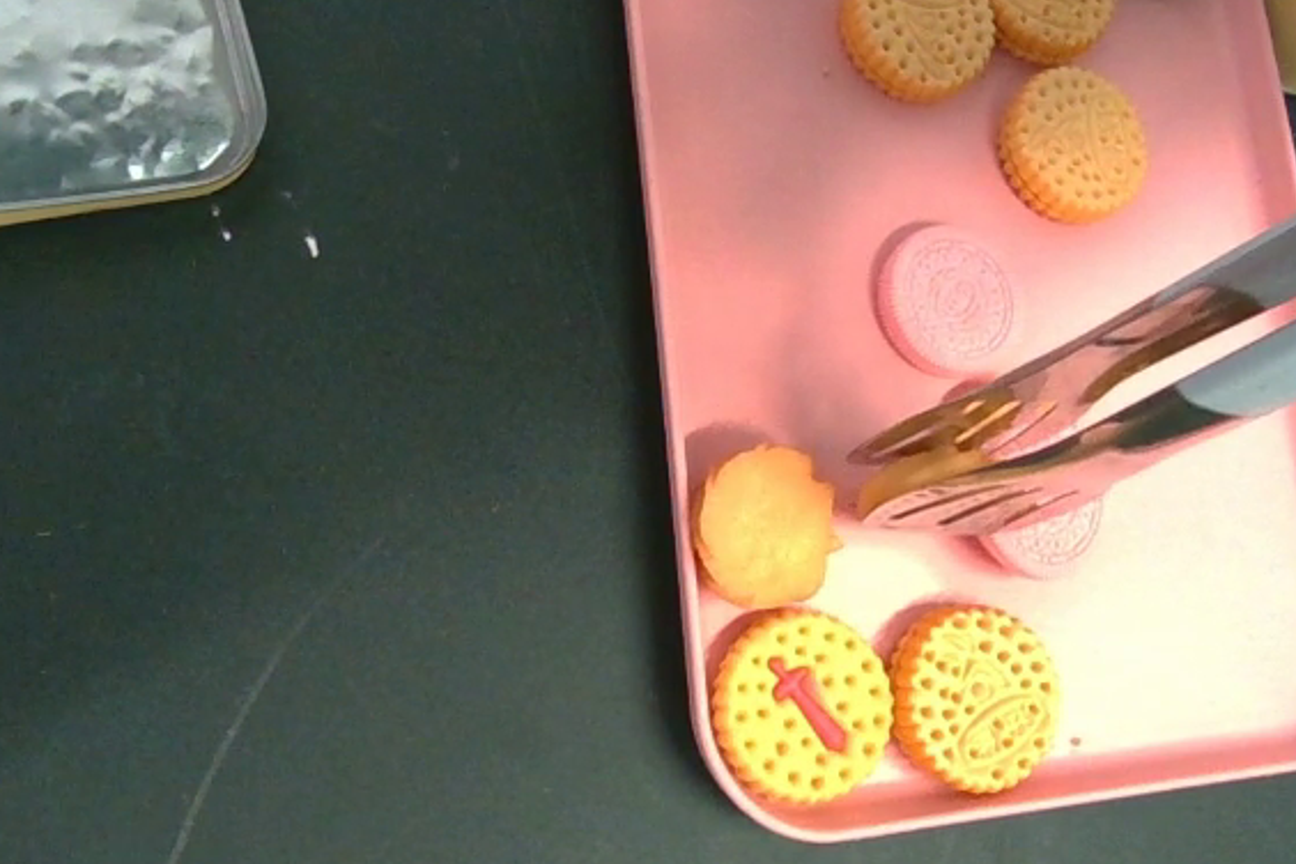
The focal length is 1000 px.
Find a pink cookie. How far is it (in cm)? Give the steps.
Position in the image: (947, 306)
Edges: (893, 251), (997, 355)
Apparent span = sqrt((997 - 893)^2 + (355 - 251)^2) = 147 px
True span: about 4.3 cm
Depth = focal length * true span / apparent span = 1000 * 4.3 / 147 = 29.3 cm
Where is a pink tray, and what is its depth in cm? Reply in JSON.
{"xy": [1212, 623], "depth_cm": 29.3}
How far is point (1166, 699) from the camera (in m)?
0.28
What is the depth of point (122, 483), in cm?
23.1
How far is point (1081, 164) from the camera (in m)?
0.29
